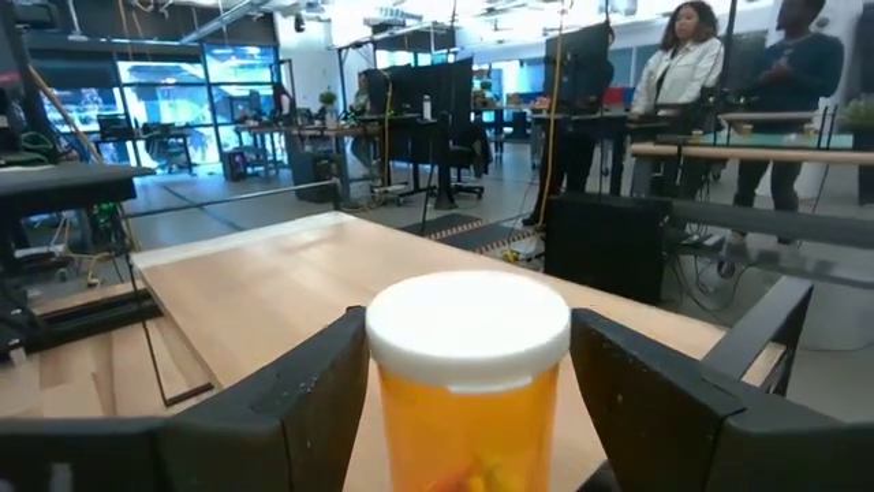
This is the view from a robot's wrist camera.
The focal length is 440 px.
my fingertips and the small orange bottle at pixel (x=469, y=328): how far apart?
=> About 19 millimeters.
